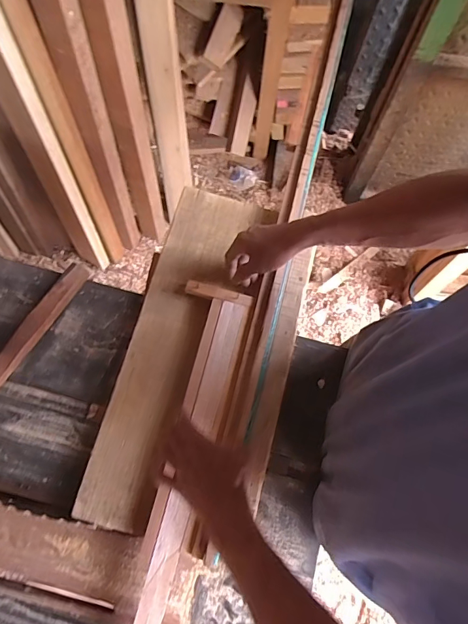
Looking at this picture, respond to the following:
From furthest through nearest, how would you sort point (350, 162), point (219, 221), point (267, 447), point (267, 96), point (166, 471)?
point (350, 162) > point (267, 96) > point (219, 221) > point (267, 447) > point (166, 471)

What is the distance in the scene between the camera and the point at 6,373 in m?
0.615

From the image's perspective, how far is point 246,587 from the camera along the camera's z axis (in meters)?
0.356

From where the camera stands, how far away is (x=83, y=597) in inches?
21.59

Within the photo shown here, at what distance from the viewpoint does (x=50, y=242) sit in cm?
138.4

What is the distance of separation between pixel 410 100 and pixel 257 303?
2.971 feet

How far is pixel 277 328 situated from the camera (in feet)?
1.983

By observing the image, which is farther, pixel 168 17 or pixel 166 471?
pixel 168 17

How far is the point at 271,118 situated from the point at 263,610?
1.488 meters

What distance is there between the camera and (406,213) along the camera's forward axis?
1.432ft

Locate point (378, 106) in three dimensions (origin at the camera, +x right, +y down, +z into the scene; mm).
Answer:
(433, -613, 1194)

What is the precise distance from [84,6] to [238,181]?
0.871m

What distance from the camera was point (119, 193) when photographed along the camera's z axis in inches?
48.64

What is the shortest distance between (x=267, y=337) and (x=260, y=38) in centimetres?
105.3

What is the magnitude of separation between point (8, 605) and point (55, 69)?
97.0 centimetres

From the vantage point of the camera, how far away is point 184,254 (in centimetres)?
66.7

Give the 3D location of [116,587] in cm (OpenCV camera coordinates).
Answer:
(-16.3, 37.9, 55.0)

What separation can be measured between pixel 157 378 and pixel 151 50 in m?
0.787

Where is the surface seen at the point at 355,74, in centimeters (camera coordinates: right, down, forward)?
(43.3, -84.8, 142.4)

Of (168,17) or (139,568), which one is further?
(168,17)

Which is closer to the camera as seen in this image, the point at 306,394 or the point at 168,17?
the point at 306,394

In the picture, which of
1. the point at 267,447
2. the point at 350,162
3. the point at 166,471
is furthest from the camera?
the point at 350,162

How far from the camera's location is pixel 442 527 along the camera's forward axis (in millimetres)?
261
